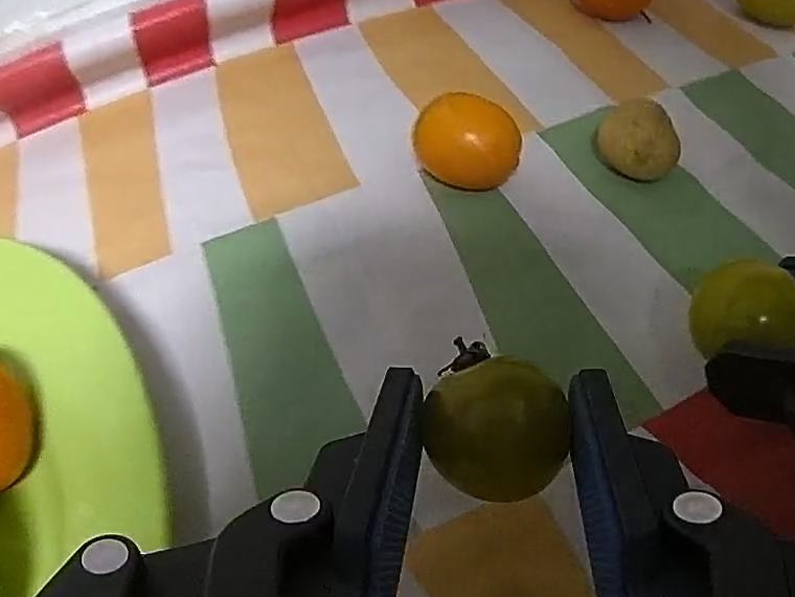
- If you covered the half of the photo that doesn't show the part of the striped cloth near x=249, y=208, which half would stay visible, left or right?
1. right 2. left
- 2
- Going by the picture, should the striped cloth near x=249, y=208 be shifted right or left to make it more off-centre?
1. right 2. left
- 2
